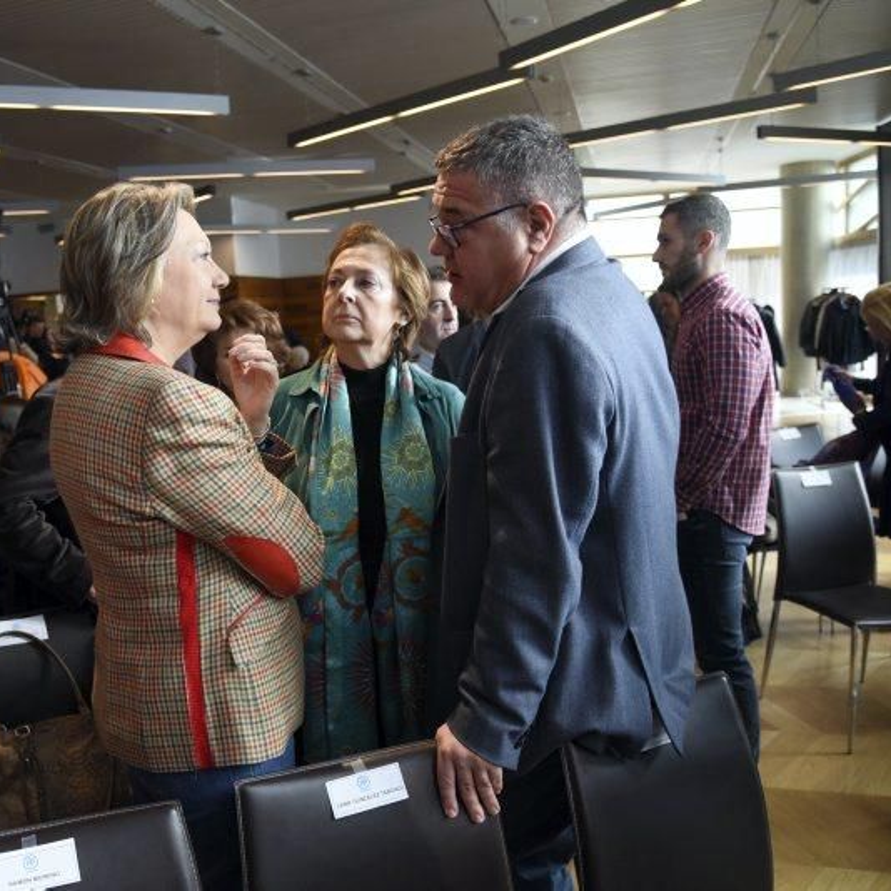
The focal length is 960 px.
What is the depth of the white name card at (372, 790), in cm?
134.2
